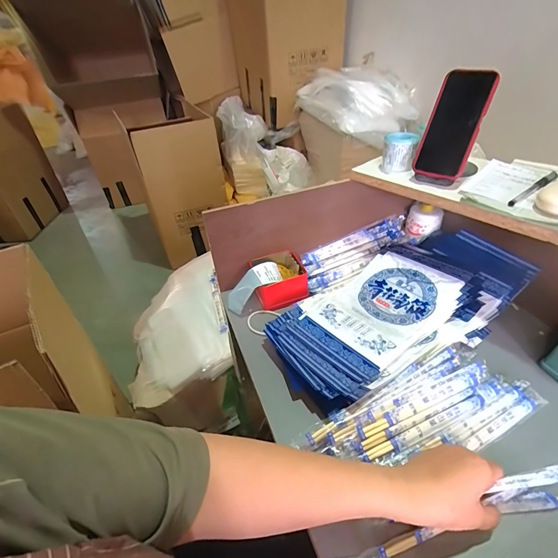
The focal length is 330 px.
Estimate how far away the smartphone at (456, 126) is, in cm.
54.2
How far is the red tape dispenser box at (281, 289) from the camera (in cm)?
66.6
